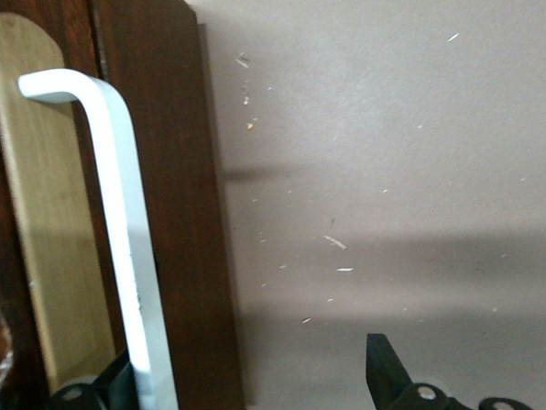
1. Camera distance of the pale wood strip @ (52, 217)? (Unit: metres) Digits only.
0.120
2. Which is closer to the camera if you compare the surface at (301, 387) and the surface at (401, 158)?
surface at (401, 158)
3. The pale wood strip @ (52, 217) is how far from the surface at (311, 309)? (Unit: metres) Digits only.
0.190
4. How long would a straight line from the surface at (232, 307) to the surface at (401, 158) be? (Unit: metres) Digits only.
0.166
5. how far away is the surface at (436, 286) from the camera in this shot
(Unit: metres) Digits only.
0.234
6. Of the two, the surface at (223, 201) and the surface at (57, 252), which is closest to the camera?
surface at (57, 252)
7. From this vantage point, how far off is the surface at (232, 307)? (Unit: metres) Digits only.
0.276
